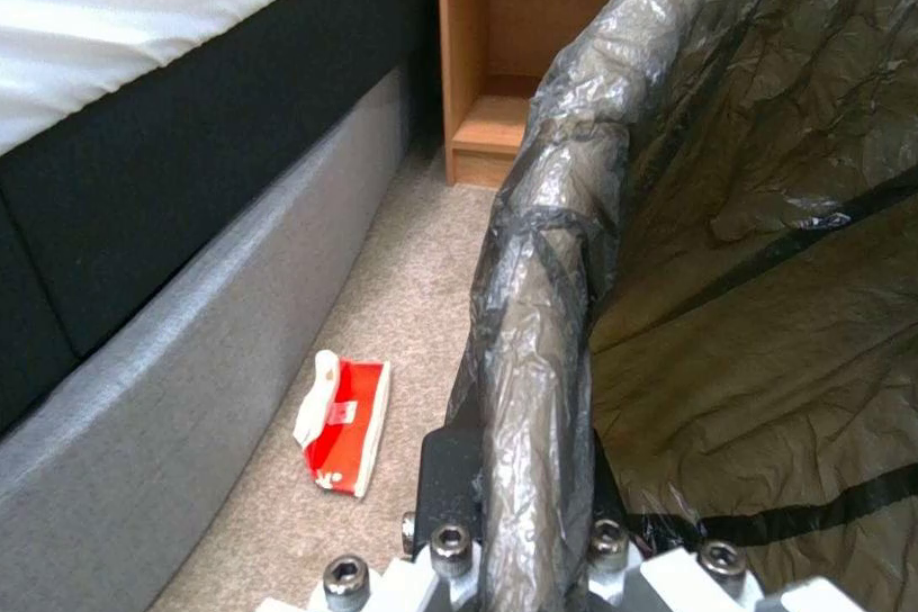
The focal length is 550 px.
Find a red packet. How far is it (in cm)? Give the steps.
Position in the image: (341, 414)
Endpoints: (298, 412), (380, 431)
Size in pixels = √((380 − 298)² + (431 − 412)²) = 84 px
Physical size ≈ 9.7 cm
Depth = focal length × physical size ÷ size in pixels = 550 × 9.7 ÷ 84 = 63.5 cm
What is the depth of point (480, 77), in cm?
111.7
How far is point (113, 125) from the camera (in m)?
0.422
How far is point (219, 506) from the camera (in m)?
0.590
